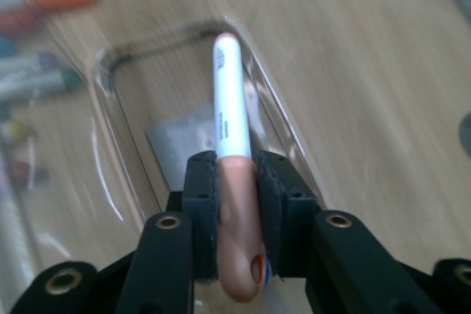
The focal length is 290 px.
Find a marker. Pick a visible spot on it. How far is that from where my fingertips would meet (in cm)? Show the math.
Where the fingertips would meet: at (233, 171), depth: about 11.2 cm
Marker: at (52, 83), depth: about 20.6 cm
Forward = object depth - fingertip depth = 20.6 - 11.2 = 9.4 cm
Right of the fingertips: about -12.2 cm
Down from the fingertips: about -5.8 cm
Straight-line distance = sqrt(forward^2 + right^2 + down^2) = sqrt(9.4^2 + (-12.2)^2 + (-5.8)^2) = 16.5 cm
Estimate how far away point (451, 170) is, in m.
0.226
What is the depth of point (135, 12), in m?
0.228
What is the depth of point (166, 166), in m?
0.203
